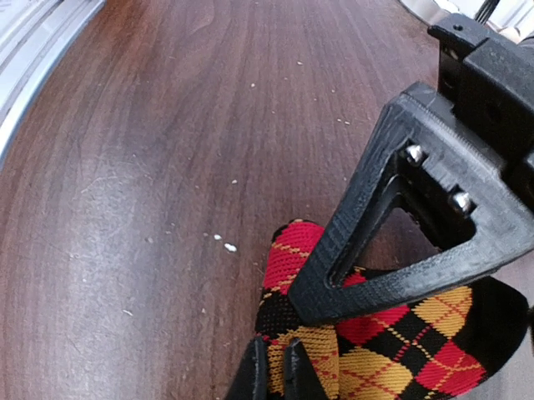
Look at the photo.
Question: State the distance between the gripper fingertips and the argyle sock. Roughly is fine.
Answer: 9 centimetres

